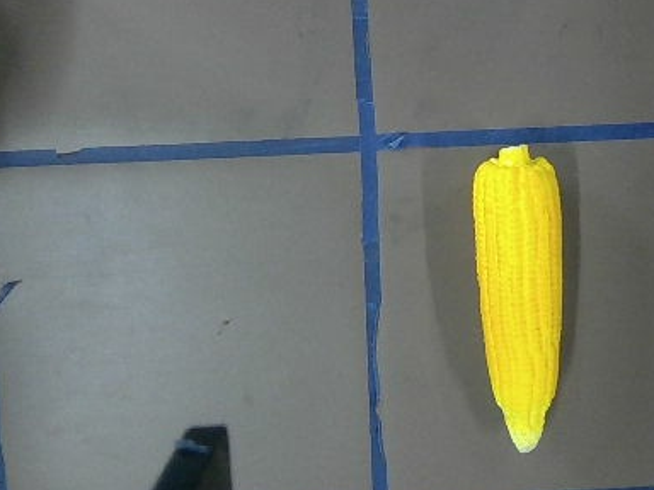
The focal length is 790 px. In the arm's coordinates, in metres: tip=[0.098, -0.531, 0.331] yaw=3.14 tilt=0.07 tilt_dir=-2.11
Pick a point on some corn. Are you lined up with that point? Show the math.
Corn: pixel (518, 288)
Spot straight below the gripper: (414, 224)
Offset right in the image ~ 0.058 m
Offset up in the image ~ -0.034 m
Image right, in the arm's axes = (cos(yaw), sin(yaw)) = (cos(3.14), sin(3.14)) = (-1.000, 0.002)
Image up, in the arm's axes = (-sin(yaw), cos(yaw)) = (-0.002, -1.000)
Move = offset right * image right + offset up * image up = 0.058 * (-1.000, 0.002) + (-0.034) * (-0.002, -1.000) = (-0.058, 0.034) m
New position = tip + move = (0.098, -0.531) + (-0.058, 0.034) = (0.040, -0.497) m
Distance to move = sqrt((-0.058)**2 + 0.034**2) = 0.067 m
Lined up (within 0.02 m)? 0.067 >= 0.02, so no
